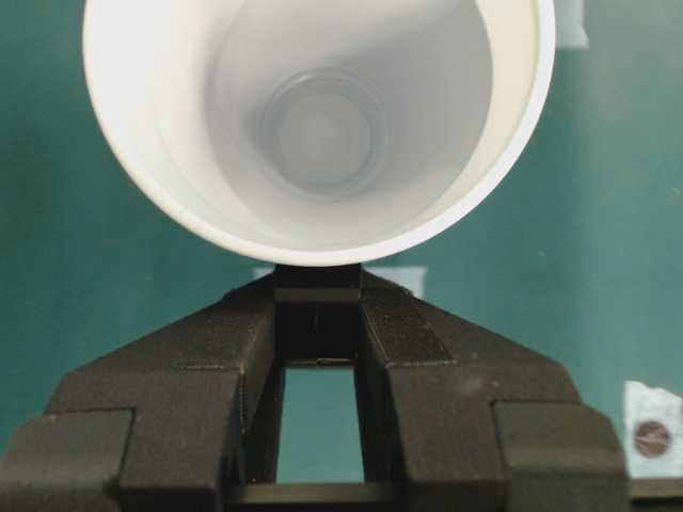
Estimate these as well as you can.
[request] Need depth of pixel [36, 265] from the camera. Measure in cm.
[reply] approximately 21.7 cm
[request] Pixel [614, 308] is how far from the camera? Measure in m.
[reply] approximately 0.205 m
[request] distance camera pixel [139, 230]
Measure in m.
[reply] approximately 0.216 m
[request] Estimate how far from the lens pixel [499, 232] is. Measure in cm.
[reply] approximately 20.9 cm
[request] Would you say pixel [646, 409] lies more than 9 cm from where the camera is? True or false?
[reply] true
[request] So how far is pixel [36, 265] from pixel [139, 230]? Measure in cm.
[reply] approximately 3.5 cm
